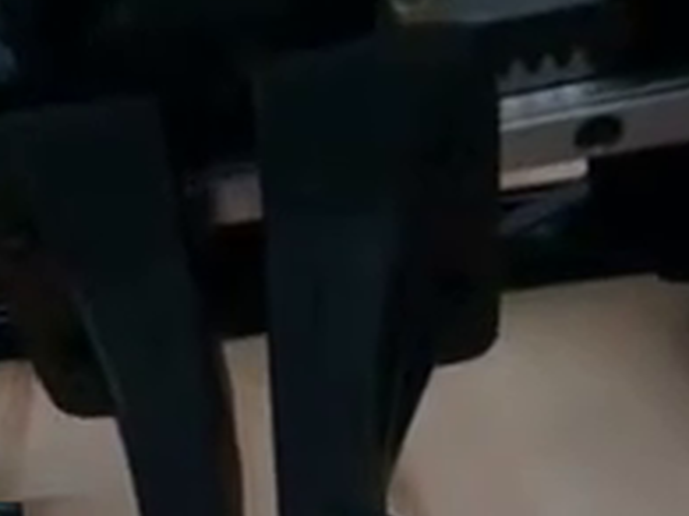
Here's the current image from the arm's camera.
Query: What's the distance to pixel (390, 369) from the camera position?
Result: Looking through the camera, pixel (390, 369) is about 0.141 m away.
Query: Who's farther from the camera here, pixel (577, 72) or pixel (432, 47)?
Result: Comparing pixel (577, 72) with pixel (432, 47), the object at greater depth is pixel (577, 72).
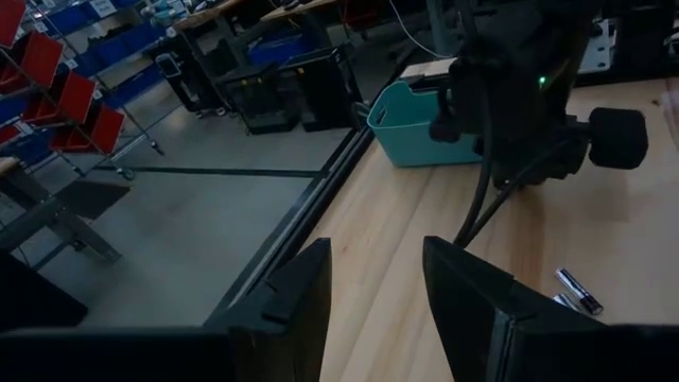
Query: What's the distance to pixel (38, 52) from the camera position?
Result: Looking through the camera, pixel (38, 52) is about 2.725 m away.
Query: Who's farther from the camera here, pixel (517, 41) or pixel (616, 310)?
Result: Comparing pixel (517, 41) with pixel (616, 310), the object at greater depth is pixel (616, 310).
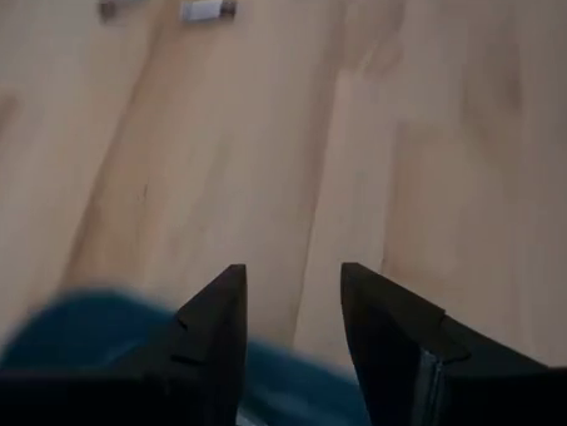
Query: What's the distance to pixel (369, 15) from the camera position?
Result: Looking through the camera, pixel (369, 15) is about 0.323 m away.
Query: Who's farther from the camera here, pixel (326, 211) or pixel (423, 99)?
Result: Comparing pixel (326, 211) with pixel (423, 99), the object at greater depth is pixel (423, 99).
